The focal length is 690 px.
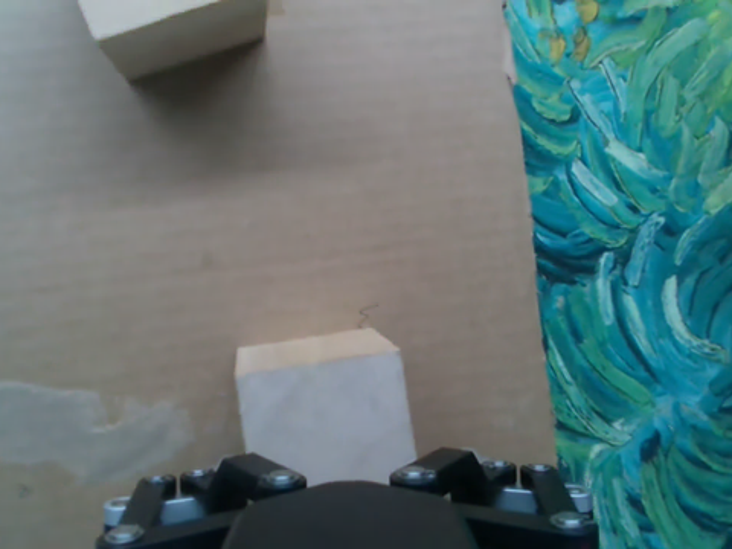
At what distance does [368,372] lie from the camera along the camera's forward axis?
24.0 cm

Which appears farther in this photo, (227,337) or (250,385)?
(227,337)

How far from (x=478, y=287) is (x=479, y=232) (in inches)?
0.98

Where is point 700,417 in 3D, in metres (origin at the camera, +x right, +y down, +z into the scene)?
(0.162, 0.069, 0.338)

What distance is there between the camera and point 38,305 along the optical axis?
0.280 metres

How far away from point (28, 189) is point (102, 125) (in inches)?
1.55

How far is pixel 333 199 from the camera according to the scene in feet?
0.979

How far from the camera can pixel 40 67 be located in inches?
10.90

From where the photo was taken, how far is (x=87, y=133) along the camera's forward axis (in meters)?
0.281

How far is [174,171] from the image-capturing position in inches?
11.30

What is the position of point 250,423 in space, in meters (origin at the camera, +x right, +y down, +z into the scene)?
(-0.039, 0.051, 0.236)

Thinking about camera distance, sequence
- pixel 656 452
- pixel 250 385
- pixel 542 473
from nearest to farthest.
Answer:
pixel 542 473, pixel 250 385, pixel 656 452

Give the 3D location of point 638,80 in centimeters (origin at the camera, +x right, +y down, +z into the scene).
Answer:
(12.8, -9.2, 32.6)

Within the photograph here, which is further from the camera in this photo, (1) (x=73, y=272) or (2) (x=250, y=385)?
(1) (x=73, y=272)

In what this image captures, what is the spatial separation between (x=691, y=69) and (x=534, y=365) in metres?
0.160

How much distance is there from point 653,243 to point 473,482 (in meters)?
0.218

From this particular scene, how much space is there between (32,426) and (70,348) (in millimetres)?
35

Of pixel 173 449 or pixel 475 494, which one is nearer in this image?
pixel 475 494

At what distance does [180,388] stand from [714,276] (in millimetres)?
255

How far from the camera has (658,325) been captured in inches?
13.08

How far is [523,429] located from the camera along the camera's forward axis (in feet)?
1.045

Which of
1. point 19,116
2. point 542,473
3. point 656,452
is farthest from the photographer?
point 656,452

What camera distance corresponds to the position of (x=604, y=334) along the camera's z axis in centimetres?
32.8
